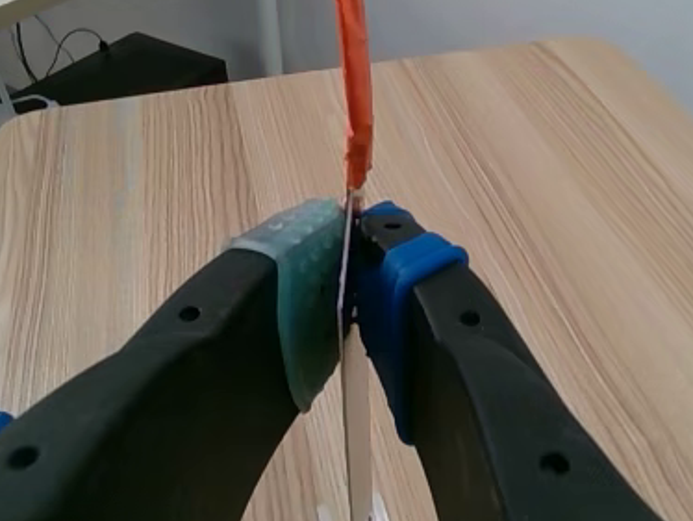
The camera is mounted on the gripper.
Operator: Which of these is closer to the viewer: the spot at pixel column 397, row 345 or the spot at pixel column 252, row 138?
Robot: The spot at pixel column 397, row 345
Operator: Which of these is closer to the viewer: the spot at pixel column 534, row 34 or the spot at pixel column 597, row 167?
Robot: The spot at pixel column 597, row 167
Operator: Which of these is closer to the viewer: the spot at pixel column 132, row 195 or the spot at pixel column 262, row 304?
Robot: The spot at pixel column 262, row 304
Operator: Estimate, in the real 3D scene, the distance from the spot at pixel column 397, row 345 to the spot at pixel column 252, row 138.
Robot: 55.4cm
